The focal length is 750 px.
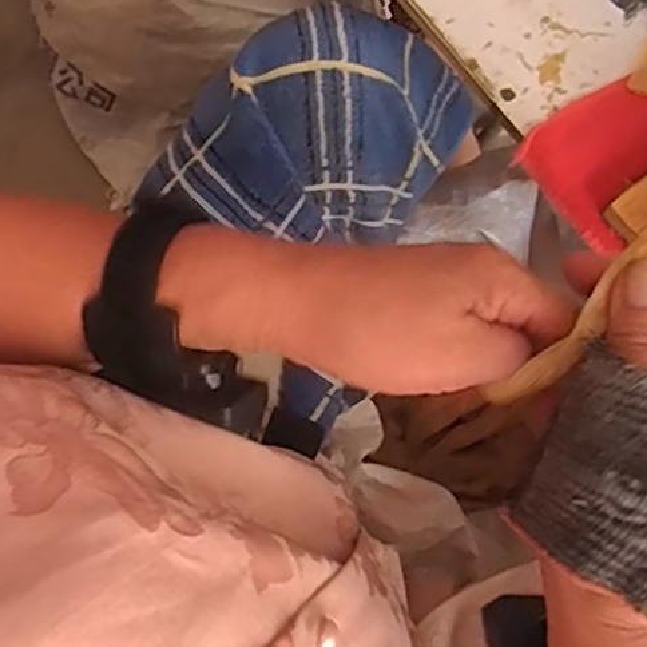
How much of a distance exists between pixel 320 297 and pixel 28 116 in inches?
33.14

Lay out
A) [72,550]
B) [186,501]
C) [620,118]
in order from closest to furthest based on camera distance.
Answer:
[72,550], [186,501], [620,118]

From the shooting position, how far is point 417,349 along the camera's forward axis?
0.254 meters

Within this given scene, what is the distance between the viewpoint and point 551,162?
0.363m

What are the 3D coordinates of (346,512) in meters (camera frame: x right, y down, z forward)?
(0.011, 0.081, 0.334)

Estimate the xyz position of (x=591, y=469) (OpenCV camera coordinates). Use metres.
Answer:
(0.086, 0.046, 0.242)

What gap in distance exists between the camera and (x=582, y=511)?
243 mm

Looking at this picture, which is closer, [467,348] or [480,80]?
[467,348]

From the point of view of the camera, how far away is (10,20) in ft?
3.109

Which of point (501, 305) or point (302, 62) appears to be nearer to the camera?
point (501, 305)

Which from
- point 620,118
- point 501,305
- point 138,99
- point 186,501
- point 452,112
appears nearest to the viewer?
point 186,501

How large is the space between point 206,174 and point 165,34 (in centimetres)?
42.4

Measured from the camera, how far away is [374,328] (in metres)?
0.253

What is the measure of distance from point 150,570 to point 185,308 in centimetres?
8.8

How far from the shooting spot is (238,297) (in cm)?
25.6

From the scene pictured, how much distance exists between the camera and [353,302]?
254 millimetres

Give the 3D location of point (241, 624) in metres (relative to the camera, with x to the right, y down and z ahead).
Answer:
(-0.023, 0.085, 0.225)

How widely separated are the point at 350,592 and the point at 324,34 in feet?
0.972

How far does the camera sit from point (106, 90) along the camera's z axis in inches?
32.99

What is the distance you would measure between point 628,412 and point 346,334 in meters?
0.094

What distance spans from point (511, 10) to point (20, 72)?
75.7cm

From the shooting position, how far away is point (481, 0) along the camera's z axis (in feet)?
1.273

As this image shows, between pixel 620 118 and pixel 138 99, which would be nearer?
pixel 620 118
